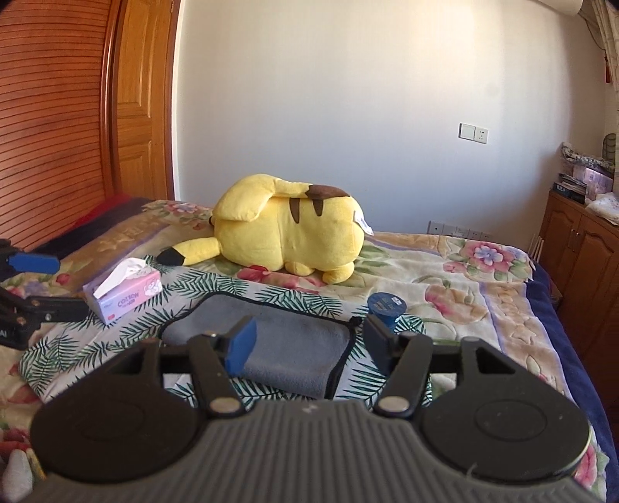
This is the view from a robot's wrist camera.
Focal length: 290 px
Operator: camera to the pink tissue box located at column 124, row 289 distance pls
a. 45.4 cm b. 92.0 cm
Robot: a.
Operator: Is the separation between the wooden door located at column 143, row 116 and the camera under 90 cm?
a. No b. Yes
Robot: a.
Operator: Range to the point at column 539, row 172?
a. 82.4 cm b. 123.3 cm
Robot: b.
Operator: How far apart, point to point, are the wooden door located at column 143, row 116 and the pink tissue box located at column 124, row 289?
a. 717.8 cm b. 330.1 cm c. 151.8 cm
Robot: c.
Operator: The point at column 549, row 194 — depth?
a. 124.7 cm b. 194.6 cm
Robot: a.
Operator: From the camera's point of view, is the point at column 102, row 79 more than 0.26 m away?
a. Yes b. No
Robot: a.
